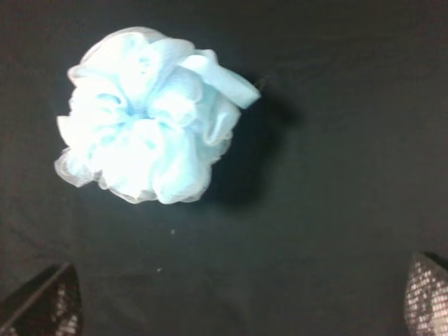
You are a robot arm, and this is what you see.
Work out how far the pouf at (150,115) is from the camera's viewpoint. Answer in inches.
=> 12.7 inches
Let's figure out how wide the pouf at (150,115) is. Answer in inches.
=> 5.3 inches
